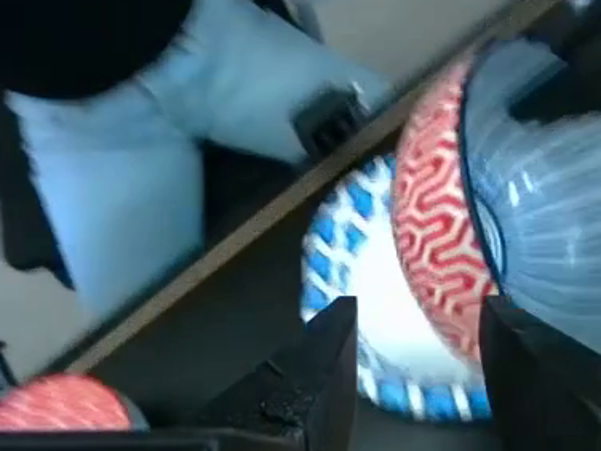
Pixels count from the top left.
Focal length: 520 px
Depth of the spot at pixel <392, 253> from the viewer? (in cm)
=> 38.6 cm
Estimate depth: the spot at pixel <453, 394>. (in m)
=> 0.291 m
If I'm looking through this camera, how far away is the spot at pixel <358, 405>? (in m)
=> 0.343 m
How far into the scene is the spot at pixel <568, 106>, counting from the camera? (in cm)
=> 18.1 cm
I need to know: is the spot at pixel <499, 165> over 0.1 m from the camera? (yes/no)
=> yes
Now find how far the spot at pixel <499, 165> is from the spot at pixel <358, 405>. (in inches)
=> 8.1 in
